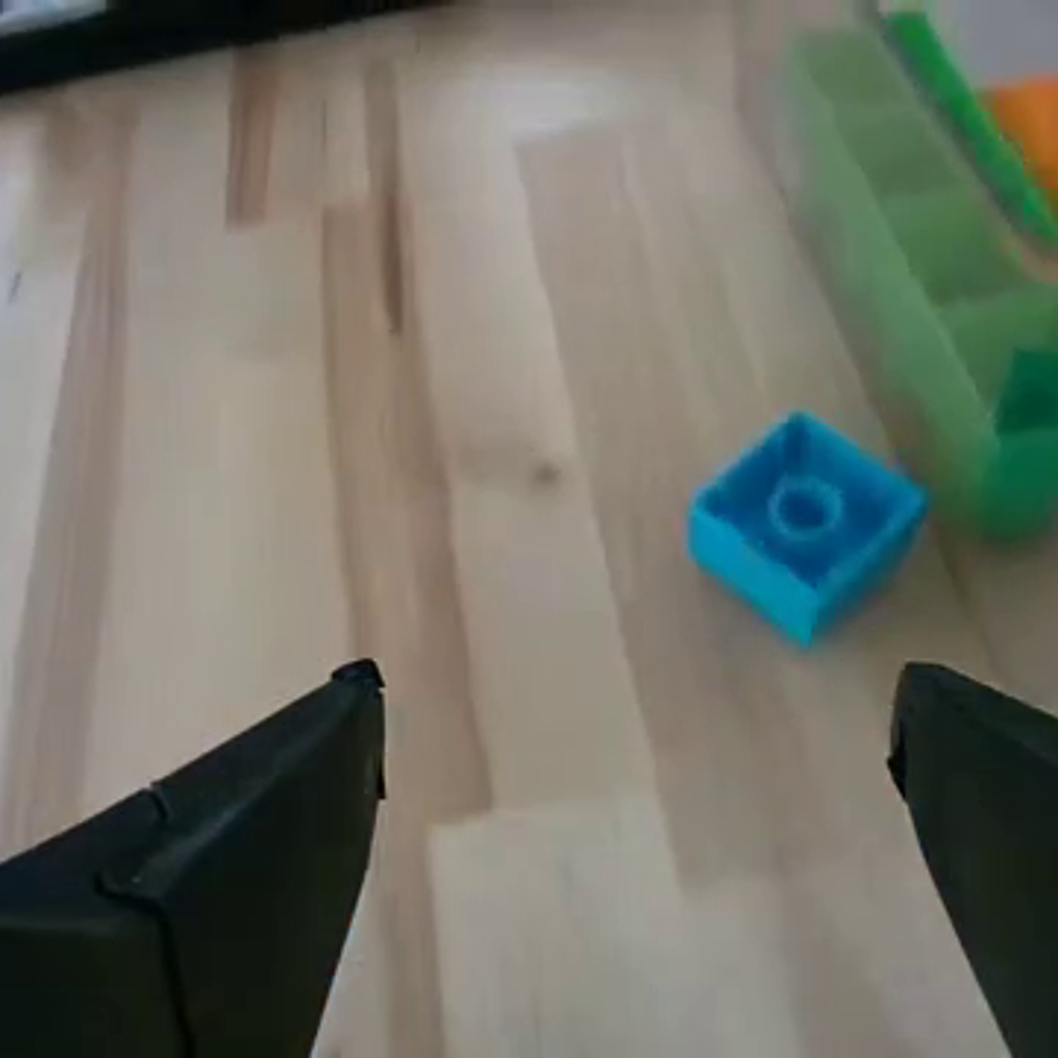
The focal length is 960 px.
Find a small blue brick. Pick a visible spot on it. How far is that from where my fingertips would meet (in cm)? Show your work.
Where the fingertips would meet: pixel (649, 704), depth: about 11.0 cm
Small blue brick: pixel (809, 512), depth: about 18.1 cm
Forward = object depth - fingertip depth = 18.1 - 11.0 = 7.1 cm
Right of the fingertips: about 3.7 cm
Down from the fingertips: about -2.4 cm
Total distance = sqrt(forward^2 + right^2 + down^2) = sqrt(7.1^2 + 3.7^2 + (-2.4)^2) = 8.4 cm
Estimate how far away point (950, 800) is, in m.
0.094
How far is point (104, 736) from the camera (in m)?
0.195
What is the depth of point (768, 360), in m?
0.226
